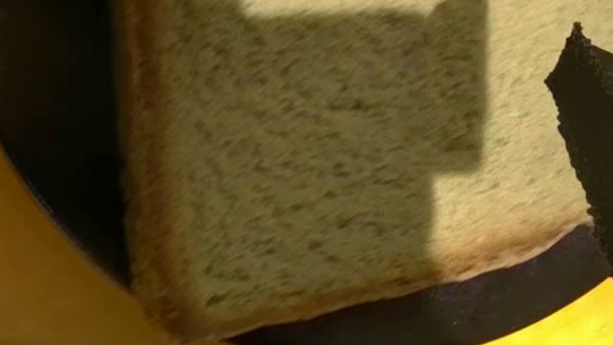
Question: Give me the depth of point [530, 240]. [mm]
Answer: 182 millimetres

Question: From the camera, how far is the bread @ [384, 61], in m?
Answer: 0.160 metres

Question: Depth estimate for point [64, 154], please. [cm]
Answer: 14.2 centimetres

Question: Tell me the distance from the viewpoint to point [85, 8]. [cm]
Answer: 13.6 centimetres

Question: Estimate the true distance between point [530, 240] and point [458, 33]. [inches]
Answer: 2.1 inches

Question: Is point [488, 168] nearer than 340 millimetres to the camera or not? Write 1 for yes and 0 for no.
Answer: 1

